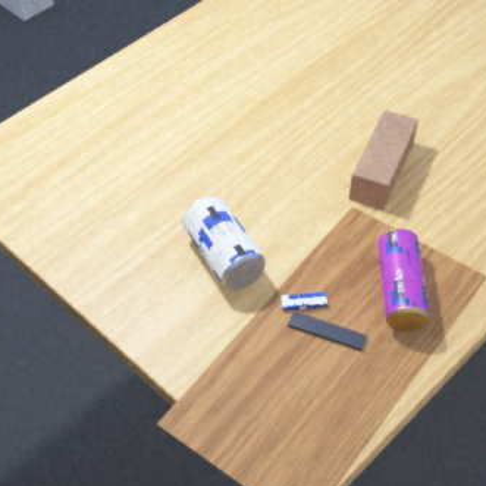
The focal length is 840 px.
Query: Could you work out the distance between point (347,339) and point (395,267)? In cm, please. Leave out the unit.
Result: 11.1
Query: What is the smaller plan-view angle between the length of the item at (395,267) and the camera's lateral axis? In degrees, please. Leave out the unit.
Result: 89
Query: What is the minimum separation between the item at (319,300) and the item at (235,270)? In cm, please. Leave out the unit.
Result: 3.8
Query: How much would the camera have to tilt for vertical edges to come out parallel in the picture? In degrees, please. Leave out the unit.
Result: 50
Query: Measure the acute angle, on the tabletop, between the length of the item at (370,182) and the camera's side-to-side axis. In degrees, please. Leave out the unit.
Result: 66
